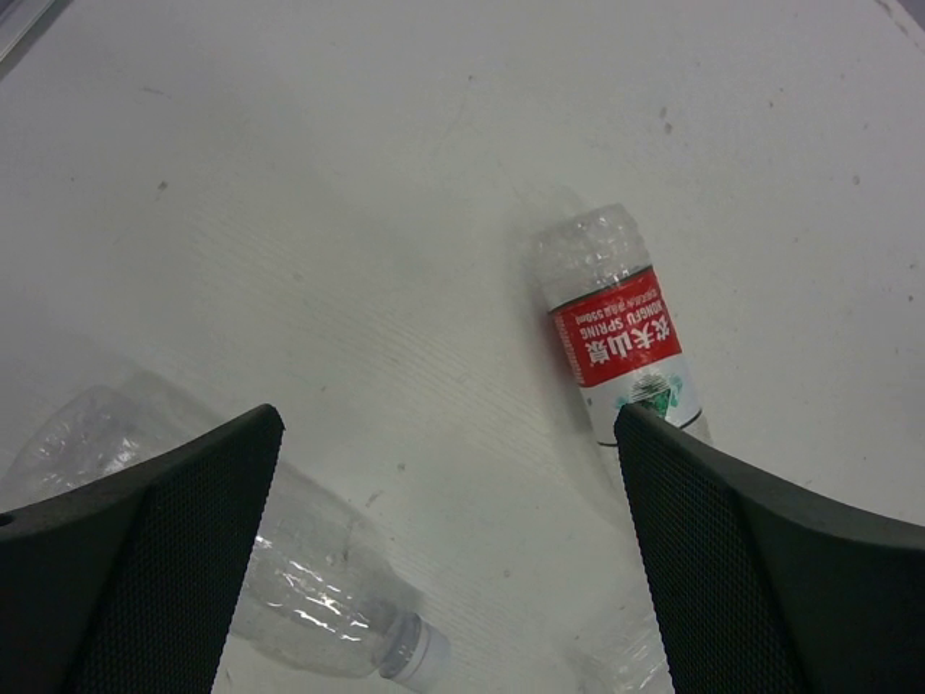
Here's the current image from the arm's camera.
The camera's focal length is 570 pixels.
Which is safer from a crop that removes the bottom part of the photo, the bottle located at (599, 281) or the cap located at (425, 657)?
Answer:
the bottle
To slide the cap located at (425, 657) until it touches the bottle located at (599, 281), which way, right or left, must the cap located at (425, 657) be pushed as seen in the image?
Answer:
right
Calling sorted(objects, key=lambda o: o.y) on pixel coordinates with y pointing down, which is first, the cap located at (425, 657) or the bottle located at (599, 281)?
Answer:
the bottle
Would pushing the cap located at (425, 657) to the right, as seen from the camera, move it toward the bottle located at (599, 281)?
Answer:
yes
